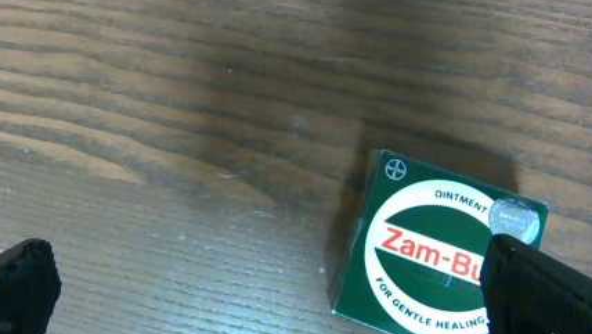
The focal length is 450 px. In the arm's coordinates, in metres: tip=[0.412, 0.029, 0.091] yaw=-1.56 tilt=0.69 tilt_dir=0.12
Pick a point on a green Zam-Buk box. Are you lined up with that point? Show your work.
Green Zam-Buk box: at (435, 212)
Spot straight below the gripper: (275, 235)
Gap right in the picture ≈ 0.059 m
Gap up in the picture ≈ 0.010 m
Picture right, in the arm's axes = (cos(yaw), sin(yaw)) = (cos(-1.56), sin(-1.56)) = (0.011, -1.000)
Picture up, in the arm's axes = (-sin(yaw), cos(yaw)) = (1.000, 0.011)
Move = gap right * picture right + gap up * picture up = 0.059 * (0.011, -1.000) + 0.010 * (1.000, 0.011) = (0.011, -0.059) m
Target = tip + move = (0.412, 0.029) + (0.011, -0.059) = (0.423, -0.030) m
Length of the move = sqrt(0.011^2 + (-0.059)^2) = 0.060 m
Lined up (within 0.02 m)? 0.060 >= 0.02, so no
